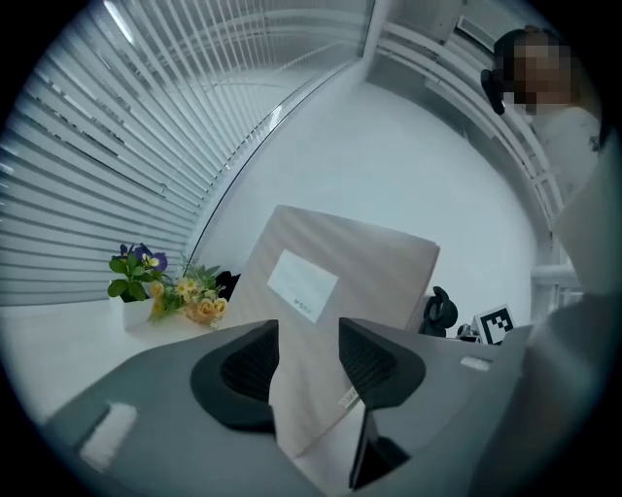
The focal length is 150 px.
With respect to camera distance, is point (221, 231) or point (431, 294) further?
point (431, 294)

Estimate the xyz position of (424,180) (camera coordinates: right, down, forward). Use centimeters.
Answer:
(67.7, -40.5, 70.9)

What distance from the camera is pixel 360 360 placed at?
75mm

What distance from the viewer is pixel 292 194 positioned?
690 millimetres

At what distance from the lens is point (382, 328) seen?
0.252 feet

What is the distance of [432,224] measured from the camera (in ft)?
2.218

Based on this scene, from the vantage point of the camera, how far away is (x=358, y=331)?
77 millimetres

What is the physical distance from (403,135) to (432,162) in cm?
26.7

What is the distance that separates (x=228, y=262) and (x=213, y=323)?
34.1 centimetres

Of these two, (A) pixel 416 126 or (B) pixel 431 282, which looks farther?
(A) pixel 416 126

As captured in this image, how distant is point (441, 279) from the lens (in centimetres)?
64.2

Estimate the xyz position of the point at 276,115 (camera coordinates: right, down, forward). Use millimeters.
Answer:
(-123, -463, 407)

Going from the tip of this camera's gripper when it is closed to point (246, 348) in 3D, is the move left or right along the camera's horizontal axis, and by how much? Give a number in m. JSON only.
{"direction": "left", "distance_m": 0.038}

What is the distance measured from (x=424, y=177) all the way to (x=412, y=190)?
6.31 inches

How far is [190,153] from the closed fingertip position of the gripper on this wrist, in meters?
0.417

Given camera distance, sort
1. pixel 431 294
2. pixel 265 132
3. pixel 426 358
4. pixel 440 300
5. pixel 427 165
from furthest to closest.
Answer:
pixel 427 165 > pixel 431 294 > pixel 440 300 > pixel 265 132 > pixel 426 358

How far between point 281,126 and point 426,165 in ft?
2.925

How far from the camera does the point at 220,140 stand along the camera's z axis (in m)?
0.302

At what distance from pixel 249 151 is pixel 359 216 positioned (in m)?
0.537

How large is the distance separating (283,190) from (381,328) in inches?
27.54

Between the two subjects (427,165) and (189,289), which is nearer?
(189,289)

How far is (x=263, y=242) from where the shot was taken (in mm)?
233

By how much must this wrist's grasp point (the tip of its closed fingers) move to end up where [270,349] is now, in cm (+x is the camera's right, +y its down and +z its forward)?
(-3.4, 1.2, -2.9)

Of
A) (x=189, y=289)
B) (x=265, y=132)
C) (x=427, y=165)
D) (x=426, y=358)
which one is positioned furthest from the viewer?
(x=427, y=165)

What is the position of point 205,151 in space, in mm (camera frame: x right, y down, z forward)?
(-267, -241, 284)

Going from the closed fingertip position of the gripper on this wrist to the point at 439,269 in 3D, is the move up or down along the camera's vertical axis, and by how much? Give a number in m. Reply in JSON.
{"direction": "down", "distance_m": 0.068}

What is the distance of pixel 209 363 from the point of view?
40mm
